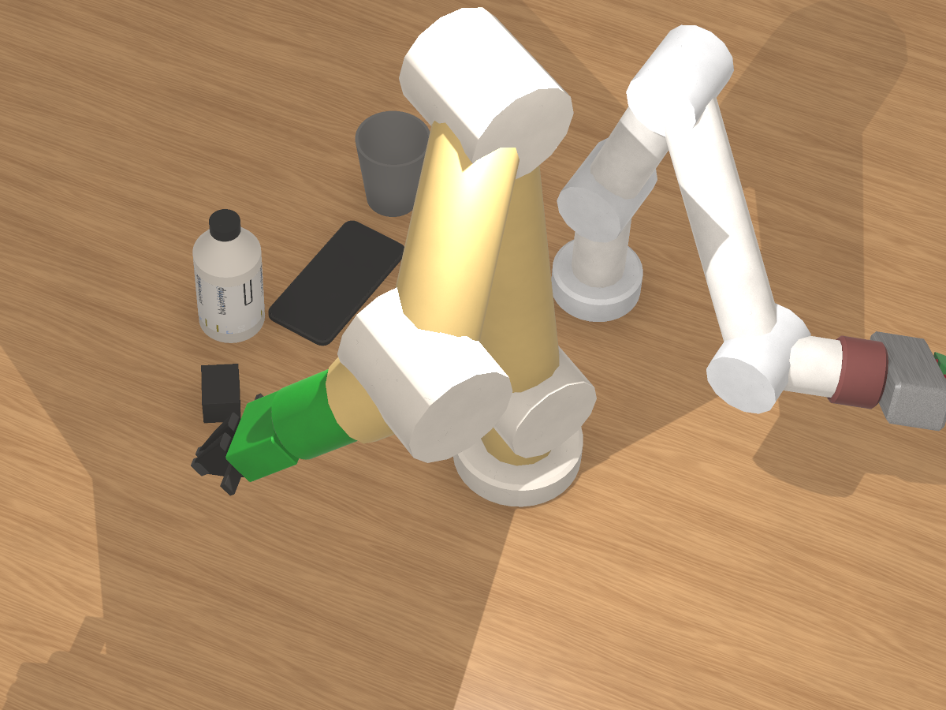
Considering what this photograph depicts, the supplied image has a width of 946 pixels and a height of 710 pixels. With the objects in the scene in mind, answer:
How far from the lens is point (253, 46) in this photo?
2.570m

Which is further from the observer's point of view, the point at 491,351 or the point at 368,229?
the point at 368,229

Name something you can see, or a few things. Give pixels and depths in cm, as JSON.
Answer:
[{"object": "cup", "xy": [391, 160], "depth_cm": 243.8}, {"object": "block", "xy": [220, 392], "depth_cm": 224.1}]

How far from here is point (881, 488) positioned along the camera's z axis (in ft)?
7.342

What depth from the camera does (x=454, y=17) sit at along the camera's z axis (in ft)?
5.870

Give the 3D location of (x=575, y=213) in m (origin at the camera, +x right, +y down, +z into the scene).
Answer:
(0.098, -0.136, 2.245)

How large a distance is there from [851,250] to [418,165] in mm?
461

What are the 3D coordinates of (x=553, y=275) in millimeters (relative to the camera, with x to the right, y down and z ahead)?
(81, -80, 2345)

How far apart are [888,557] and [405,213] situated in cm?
61.8

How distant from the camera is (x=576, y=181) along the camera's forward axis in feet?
7.298

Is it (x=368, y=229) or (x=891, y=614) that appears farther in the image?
(x=368, y=229)

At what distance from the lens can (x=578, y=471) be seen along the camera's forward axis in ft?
7.325

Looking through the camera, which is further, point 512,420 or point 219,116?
point 219,116

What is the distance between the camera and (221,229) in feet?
7.267

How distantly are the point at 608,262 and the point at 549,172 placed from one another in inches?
8.07

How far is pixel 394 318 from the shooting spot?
1765mm

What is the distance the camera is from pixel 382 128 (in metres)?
2.405

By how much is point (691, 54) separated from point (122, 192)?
676mm
